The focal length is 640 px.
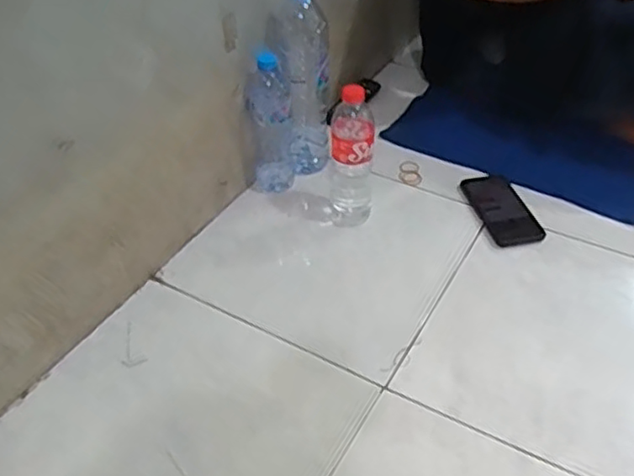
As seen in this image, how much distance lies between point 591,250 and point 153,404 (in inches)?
26.15

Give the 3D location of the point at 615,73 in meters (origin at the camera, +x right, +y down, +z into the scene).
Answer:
(0.502, -0.276, 1.070)

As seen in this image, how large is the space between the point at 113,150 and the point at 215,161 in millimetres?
217

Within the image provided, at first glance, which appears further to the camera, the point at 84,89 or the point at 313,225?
the point at 313,225

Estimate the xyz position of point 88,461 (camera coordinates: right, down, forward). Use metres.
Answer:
(-0.250, 0.244, 0.698)

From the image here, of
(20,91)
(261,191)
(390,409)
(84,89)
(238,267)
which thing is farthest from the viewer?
(261,191)

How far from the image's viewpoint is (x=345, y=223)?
101.1 cm

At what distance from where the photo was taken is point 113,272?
0.848 m

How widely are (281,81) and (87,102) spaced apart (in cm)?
34.5

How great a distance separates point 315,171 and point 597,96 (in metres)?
0.499

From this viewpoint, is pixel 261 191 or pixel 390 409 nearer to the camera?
pixel 390 409

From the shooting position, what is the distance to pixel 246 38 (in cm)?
92.1

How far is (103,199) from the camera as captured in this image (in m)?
0.772

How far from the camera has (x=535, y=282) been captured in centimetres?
91.5

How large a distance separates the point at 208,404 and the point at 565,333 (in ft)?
1.534

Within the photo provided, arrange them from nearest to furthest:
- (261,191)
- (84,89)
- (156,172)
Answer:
(84,89) → (156,172) → (261,191)

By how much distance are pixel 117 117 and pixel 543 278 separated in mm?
620

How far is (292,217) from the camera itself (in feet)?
3.315

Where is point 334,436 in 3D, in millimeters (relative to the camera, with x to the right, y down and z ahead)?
(20, 230, 736)

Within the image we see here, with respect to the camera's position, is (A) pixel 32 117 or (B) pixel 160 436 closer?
(A) pixel 32 117

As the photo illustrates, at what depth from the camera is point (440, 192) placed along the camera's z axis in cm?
107.1

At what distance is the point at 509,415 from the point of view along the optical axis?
2.447 feet

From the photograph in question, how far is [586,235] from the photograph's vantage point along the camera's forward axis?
0.980 meters
